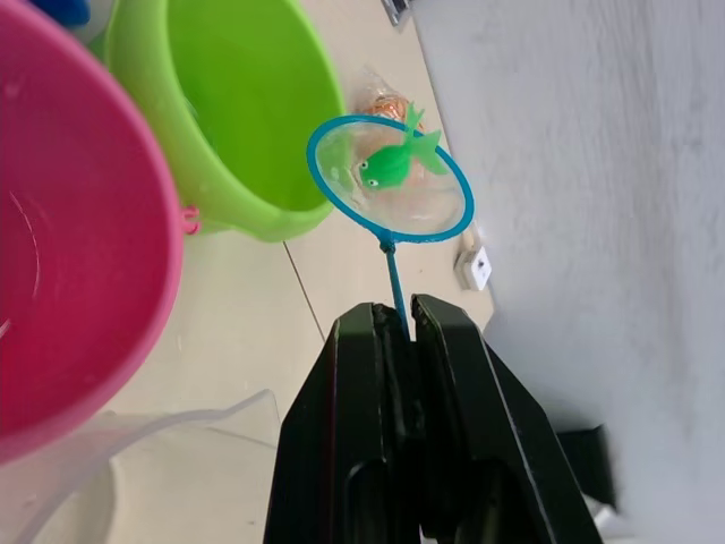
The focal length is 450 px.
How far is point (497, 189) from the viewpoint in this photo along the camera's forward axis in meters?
0.611

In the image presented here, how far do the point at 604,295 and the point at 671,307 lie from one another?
8.1 cm

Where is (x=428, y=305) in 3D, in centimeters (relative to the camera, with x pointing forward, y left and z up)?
(8.5, -1.3, -0.7)

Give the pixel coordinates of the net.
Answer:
(390, 181)

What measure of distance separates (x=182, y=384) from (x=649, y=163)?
0.531 m

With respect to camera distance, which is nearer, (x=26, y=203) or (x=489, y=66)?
(x=26, y=203)

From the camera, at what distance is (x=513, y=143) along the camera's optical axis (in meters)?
0.564

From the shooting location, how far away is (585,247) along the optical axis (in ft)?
1.941

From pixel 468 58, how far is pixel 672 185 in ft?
0.921

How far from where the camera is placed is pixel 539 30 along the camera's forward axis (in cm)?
47.5

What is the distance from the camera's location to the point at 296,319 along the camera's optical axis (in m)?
0.333

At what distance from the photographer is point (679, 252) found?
53.7 cm

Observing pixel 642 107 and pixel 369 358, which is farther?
pixel 642 107

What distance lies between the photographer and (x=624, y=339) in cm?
64.1

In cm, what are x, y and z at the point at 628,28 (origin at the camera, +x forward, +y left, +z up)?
(44.2, -26.9, 24.5)

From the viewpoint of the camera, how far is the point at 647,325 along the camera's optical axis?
61.2 cm

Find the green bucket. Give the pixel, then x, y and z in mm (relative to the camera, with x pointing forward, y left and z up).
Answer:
(244, 102), at (243, 65, 93)

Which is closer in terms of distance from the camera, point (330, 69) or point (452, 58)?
point (330, 69)

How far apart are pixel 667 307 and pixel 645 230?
0.401ft
